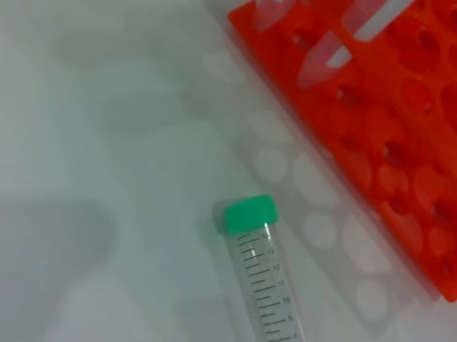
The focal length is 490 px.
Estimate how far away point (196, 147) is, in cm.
21.3
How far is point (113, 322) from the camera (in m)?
0.176
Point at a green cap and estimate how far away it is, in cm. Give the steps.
Pixel: (246, 215)
Endpoints: (225, 221), (274, 207)
Apparent span = sqrt((274 - 225)^2 + (221 - 207)^2) = 51 px
Actual span ≈ 2.0 cm
Distance = focal length * actual span / apparent span = 490 * 2.0 / 51 = 19.2 cm
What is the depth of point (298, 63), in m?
0.236
